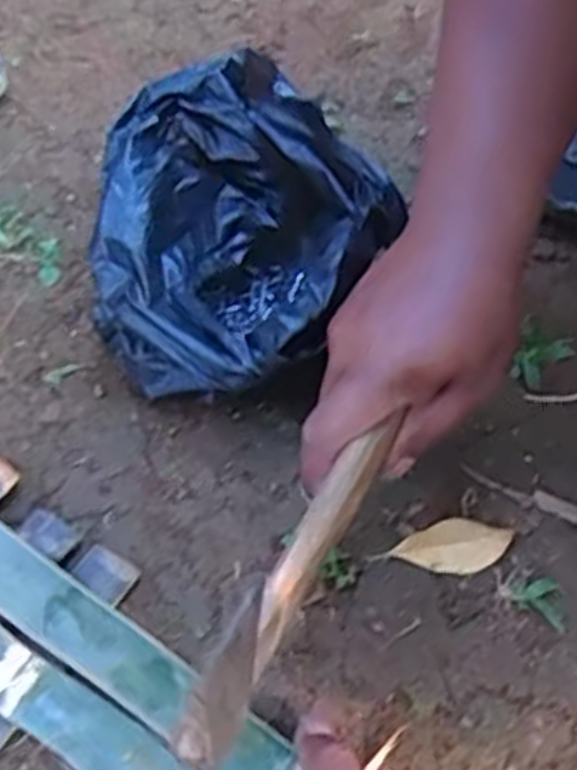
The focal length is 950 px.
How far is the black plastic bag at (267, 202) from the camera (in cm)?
53.4
